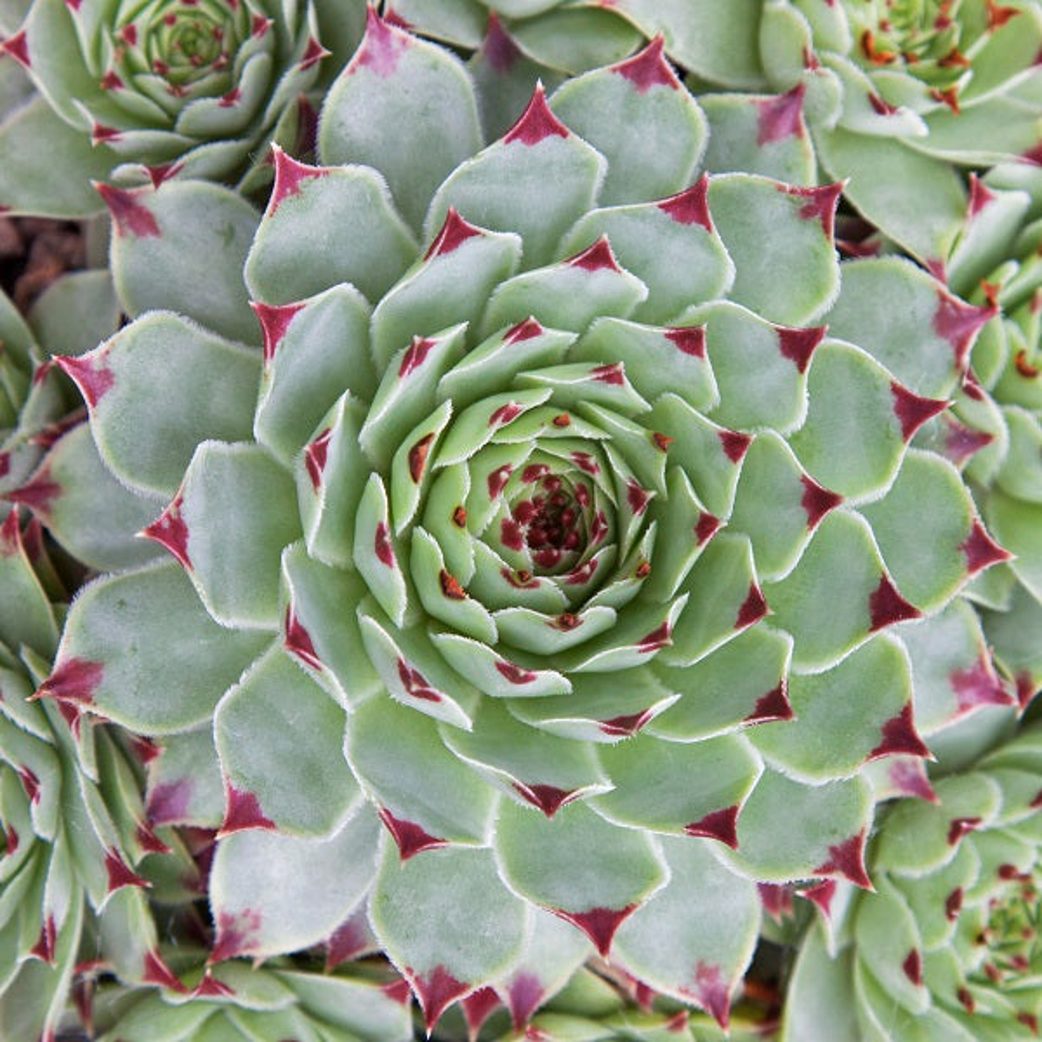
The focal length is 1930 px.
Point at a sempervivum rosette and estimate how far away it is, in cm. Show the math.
Location: (521, 532)
Opposite edges: (445, 52), (563, 976)
Size in pixels = √((563 − 445)² + (976 − 52)²) = 932 px
Physical size ≈ 7.8 cm
Depth = focal length × physical size ÷ size in pixels = 1930 × 7.8 ÷ 932 = 16.2 cm
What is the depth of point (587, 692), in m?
0.161
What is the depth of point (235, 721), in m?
0.157
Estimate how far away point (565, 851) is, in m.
0.161
